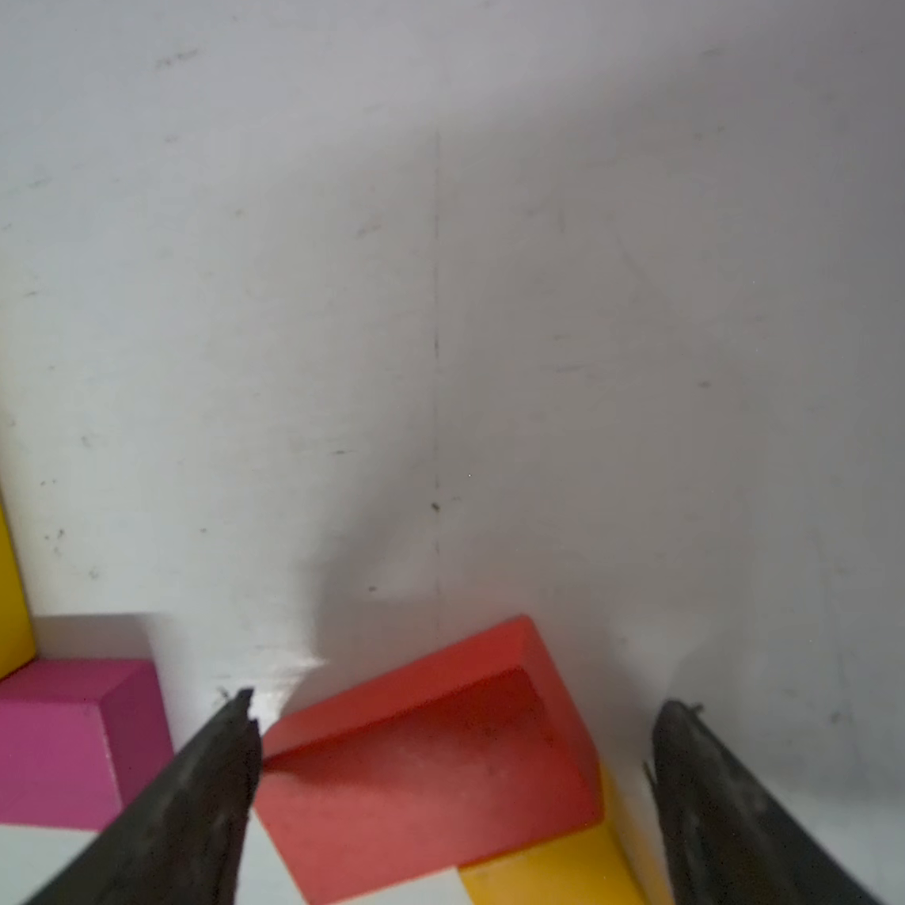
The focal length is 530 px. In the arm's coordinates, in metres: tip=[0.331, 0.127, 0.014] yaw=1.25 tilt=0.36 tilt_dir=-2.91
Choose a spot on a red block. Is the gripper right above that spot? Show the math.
Red block: at (419, 769)
Spot straight below the gripper: (466, 736)
Error right in the image: about -0.008 m
Error up in the image: about -0.003 m
Image right, in the arm's axes = (cos(yaw), sin(yaw)) = (cos(1.25), sin(1.25)) = (0.315, 0.949)
Image up, in the arm's axes = (-sin(yaw), cos(yaw)) = (-0.949, 0.315)
Move = error right * image right + error up * image up = -0.008 * (0.315, 0.949) + (-0.003) * (-0.949, 0.315) = (0.000, -0.009) m
Goal = tip + move = (0.331, 0.127) + (0.000, -0.009) = (0.331, 0.118) m
Length of the move = sqrt(0.000^2 + (-0.009)^2) = 0.009 m
Lined up (within 0.02 m)? 0.009 < 0.02, so yes
